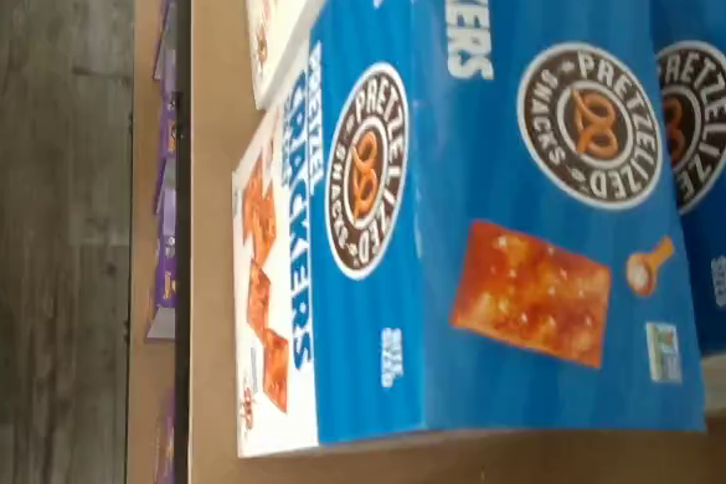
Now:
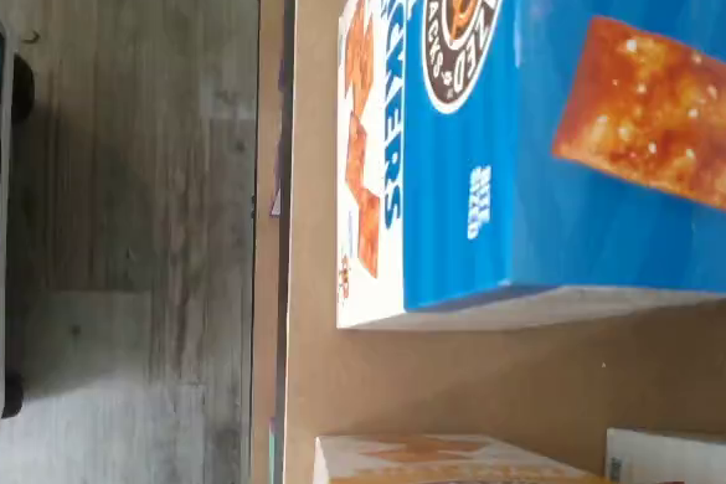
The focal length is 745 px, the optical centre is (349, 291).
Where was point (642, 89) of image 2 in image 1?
[513, 274]
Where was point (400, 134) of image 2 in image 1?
[307, 288]
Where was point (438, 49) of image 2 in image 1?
[342, 224]
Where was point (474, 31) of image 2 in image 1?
[376, 218]
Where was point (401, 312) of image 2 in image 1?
[313, 445]
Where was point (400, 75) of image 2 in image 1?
[305, 238]
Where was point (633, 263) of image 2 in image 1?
[518, 407]
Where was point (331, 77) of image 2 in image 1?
[227, 224]
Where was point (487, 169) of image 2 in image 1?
[397, 331]
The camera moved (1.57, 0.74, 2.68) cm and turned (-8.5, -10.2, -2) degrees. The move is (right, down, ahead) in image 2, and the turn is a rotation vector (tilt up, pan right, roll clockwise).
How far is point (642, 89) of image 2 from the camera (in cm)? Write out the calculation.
Same point in image 1: (513, 274)
Lens distortion: small
With the camera's turn undone = (513, 274) rotated by (8.5, 10.2, 2) degrees = (666, 166)
Shift in y = 166 - 89 = 77 px
Pixels from centre = 166 - 291 = -125 px
Depth = (focal length · move down - pixels from centre · move ahead) / shift = (745 · 0.74 - (-125) · 2.68) / 77 = (551.3 - (-335)) / 77 = 886.3 / 77 = 11.5 cm
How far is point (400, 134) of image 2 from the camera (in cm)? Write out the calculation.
Same point in image 1: (307, 288)
Lens distortion: small
With the camera's turn undone = (307, 288) rotated by (8.5, 10.2, 2) degrees = (443, 177)
Shift in x = 443 - 400 = 43 px
Pixels from centre = 443 - 349 = 94 px
Depth = (focal length · move right - pixels from centre · move ahead) / shift = (745 · 1.57 - 94 · 2.68) / 43 = (1169.65 - 251.92) / 43 = 917.73 / 43 = 21.3 cm
